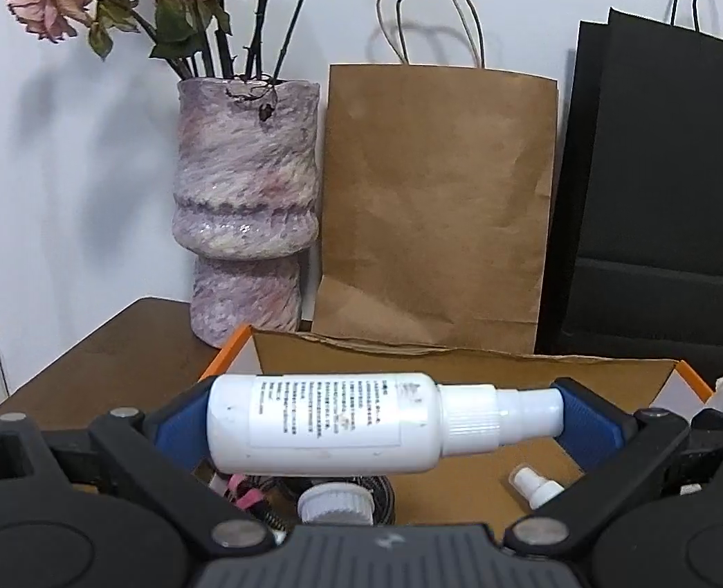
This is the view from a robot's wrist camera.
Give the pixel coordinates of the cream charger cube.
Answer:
The camera can't see the cream charger cube from here.
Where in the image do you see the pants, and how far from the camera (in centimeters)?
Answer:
I'd need a view that shows the pants, and this one doesn't.
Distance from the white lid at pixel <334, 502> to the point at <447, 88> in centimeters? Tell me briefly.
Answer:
33.1 centimetres or so.
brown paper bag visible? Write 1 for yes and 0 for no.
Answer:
1
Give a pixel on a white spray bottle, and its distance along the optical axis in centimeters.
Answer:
<354, 422>, 12.0 centimetres
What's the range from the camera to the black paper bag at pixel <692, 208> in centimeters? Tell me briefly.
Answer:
Approximately 34.9 centimetres.
